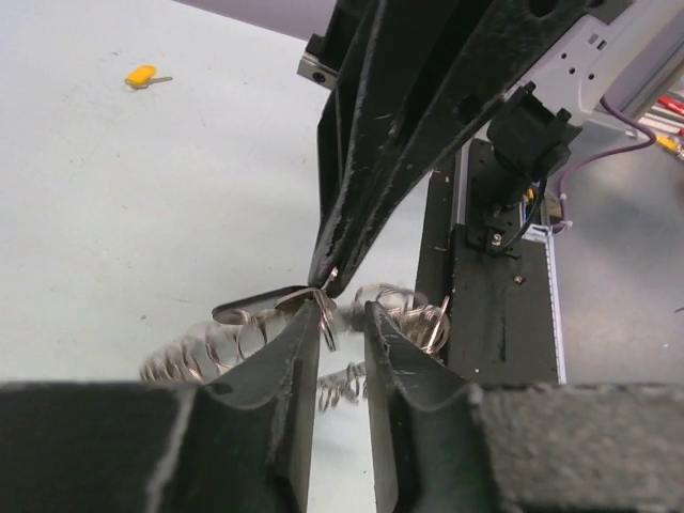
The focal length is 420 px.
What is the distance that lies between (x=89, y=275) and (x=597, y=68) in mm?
523

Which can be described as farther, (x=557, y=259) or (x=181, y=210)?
(x=557, y=259)

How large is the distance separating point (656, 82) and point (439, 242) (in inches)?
19.50

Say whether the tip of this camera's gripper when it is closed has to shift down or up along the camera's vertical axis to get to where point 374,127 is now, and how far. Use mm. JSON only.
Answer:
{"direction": "up", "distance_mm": 63}

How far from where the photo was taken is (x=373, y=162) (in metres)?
0.15

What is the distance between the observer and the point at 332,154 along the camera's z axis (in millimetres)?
183

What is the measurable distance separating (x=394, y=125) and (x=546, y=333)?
387 mm

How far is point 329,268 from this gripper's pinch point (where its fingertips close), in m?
0.02

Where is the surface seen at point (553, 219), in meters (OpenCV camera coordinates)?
(0.274, -0.053, 0.548)

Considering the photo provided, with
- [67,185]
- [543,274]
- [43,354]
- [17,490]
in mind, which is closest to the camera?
[17,490]

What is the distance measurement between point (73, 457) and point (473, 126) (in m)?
0.14

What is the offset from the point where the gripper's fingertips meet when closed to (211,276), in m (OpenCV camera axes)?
(-0.133, -0.001, 0.269)

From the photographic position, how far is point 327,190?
6.96 inches

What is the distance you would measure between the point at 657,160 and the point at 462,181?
0.38 meters

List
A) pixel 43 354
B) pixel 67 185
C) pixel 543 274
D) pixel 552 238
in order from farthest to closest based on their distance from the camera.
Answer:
pixel 552 238, pixel 543 274, pixel 67 185, pixel 43 354

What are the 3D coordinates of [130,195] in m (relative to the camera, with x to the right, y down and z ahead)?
(-0.236, -0.071, 0.457)

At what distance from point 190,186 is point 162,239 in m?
0.08

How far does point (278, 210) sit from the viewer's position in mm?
480

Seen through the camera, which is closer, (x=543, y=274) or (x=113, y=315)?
(x=113, y=315)

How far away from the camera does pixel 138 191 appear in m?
0.46

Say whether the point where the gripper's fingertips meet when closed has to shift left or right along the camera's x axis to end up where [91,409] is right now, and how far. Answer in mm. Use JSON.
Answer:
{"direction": "left", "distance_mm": 19}

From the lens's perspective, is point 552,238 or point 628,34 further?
point 552,238

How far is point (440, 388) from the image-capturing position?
7.4 centimetres

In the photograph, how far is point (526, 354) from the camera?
43.0 centimetres

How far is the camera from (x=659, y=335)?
1.571 ft

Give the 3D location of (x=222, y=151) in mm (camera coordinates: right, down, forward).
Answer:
(-152, -135, 516)

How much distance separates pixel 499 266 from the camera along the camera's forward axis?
0.49 meters
